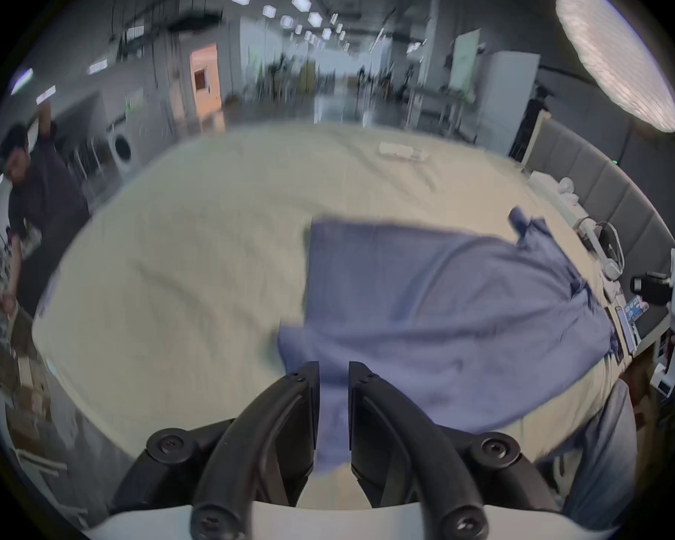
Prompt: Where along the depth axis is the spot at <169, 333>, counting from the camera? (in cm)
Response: Around 20.4 cm

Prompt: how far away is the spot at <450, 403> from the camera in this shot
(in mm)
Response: Around 171 mm

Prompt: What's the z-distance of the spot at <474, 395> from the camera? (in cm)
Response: Around 17.4 cm

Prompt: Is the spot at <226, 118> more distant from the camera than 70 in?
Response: Yep

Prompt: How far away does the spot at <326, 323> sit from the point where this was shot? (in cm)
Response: Around 23.2 cm

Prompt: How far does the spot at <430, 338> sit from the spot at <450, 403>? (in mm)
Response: Around 79 mm

